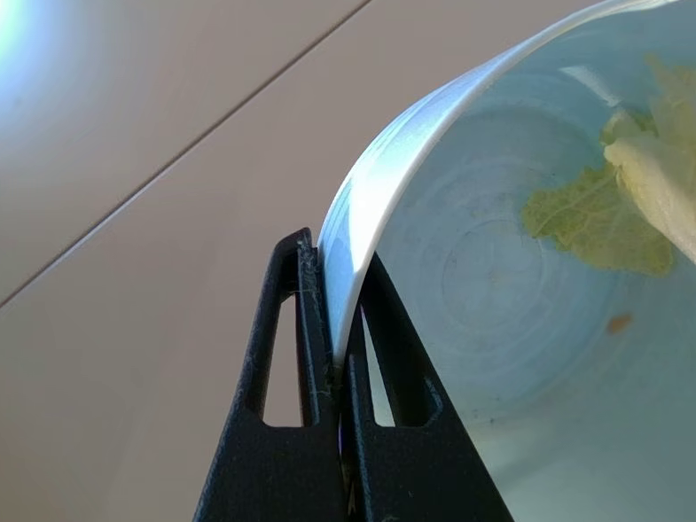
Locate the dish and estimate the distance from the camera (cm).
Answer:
(502, 325), 18.8 cm

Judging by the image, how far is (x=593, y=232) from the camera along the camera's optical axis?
0.609ft

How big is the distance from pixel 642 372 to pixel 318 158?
0.240 meters

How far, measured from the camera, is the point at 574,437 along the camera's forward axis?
0.626 feet

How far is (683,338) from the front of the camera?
0.191 meters

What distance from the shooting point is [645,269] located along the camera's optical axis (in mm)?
192

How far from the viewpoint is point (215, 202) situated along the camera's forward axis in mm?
378

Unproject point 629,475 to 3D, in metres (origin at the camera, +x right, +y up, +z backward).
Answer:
(0.083, -0.065, -0.182)

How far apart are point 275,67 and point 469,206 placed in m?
0.280

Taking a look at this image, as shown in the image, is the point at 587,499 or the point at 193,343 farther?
the point at 193,343

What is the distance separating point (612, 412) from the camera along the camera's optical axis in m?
0.191

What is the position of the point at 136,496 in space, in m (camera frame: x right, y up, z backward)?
(-0.121, -0.136, -0.314)

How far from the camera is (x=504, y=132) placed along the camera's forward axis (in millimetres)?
170

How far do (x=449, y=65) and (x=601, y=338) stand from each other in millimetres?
246

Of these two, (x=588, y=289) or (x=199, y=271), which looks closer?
(x=588, y=289)

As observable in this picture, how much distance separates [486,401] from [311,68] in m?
0.288

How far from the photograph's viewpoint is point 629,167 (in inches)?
6.80
